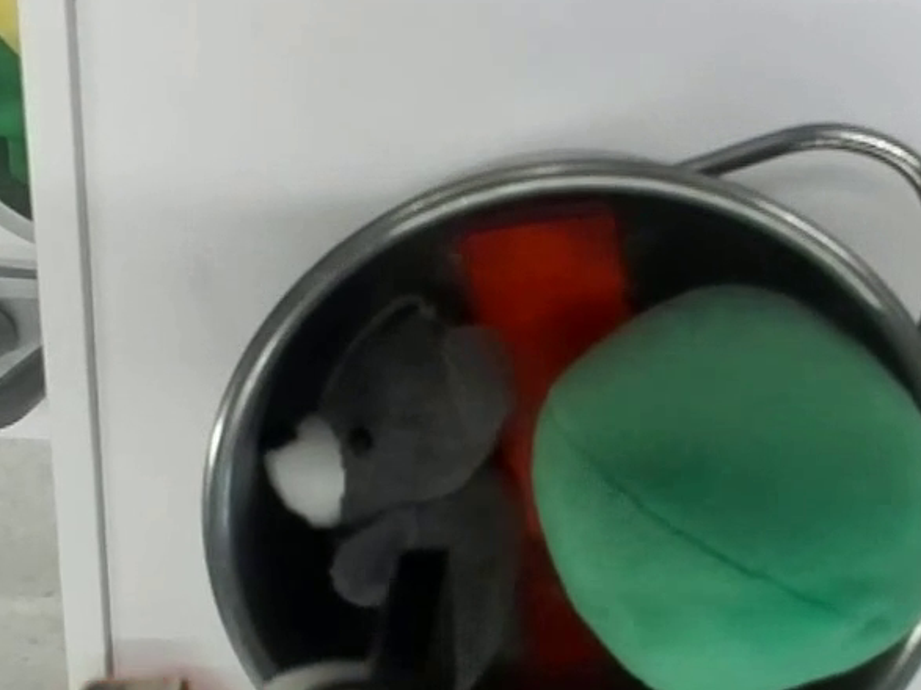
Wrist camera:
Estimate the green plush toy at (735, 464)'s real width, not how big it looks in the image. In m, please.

0.058

